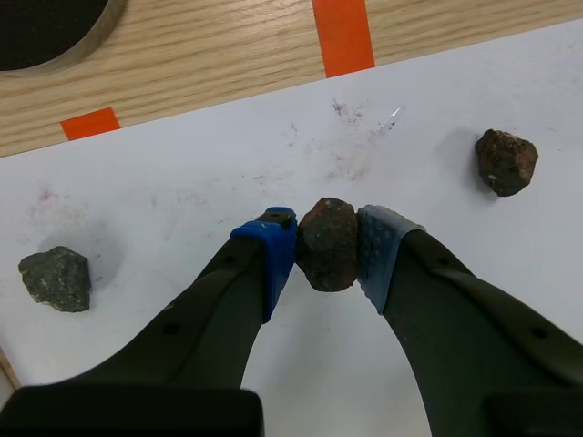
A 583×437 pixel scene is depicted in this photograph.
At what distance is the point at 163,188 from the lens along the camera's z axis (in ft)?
0.472

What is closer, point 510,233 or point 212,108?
point 212,108

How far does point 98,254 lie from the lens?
0.147 m

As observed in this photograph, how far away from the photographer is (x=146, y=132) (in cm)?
13.8

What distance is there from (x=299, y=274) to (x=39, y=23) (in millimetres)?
130

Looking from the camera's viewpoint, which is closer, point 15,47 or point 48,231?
point 15,47

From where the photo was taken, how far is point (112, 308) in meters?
0.153

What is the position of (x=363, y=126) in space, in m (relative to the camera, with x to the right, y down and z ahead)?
(0.028, -0.041, 0.148)

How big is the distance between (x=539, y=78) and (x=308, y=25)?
0.335 feet

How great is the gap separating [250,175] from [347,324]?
0.084m

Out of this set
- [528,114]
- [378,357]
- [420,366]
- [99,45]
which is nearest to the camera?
[420,366]

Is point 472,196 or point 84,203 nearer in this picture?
point 84,203

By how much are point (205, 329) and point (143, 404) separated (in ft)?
0.095

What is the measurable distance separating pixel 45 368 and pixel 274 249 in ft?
0.408

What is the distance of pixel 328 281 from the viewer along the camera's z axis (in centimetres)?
13.3

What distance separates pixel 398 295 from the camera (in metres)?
0.113

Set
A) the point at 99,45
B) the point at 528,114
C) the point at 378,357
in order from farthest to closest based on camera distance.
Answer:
the point at 378,357, the point at 528,114, the point at 99,45

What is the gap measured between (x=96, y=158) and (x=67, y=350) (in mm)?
86

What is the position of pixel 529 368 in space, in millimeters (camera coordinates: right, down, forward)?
(42, 26, 64)

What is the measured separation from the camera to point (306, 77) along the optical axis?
0.140m

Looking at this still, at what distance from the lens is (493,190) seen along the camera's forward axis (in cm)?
15.4

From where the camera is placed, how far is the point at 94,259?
0.147 meters

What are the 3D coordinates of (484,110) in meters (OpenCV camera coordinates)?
(0.081, -0.049, 0.152)
